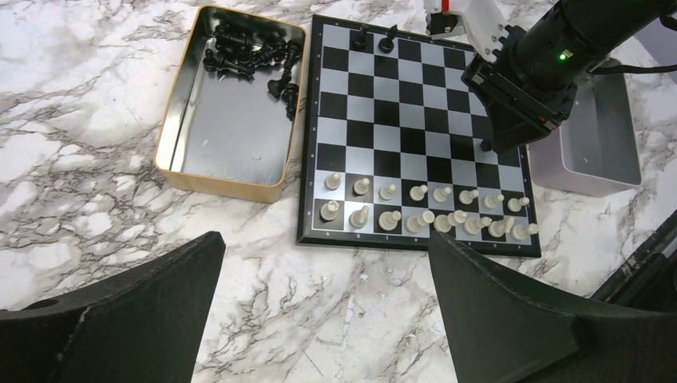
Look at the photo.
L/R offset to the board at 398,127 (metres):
right by 0.08
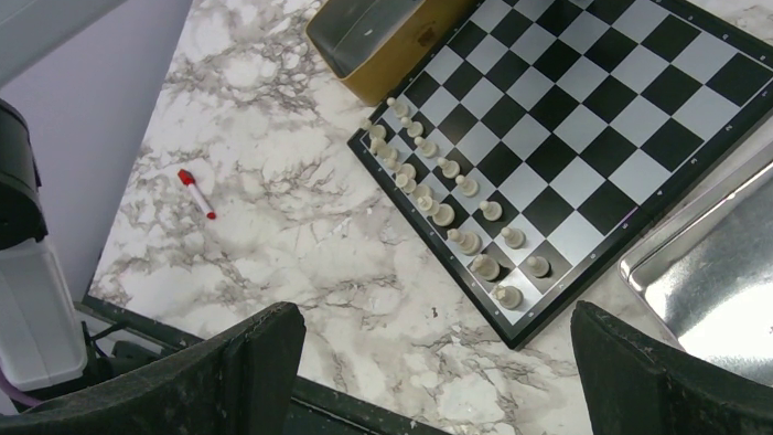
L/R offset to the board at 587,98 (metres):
right by 0.12
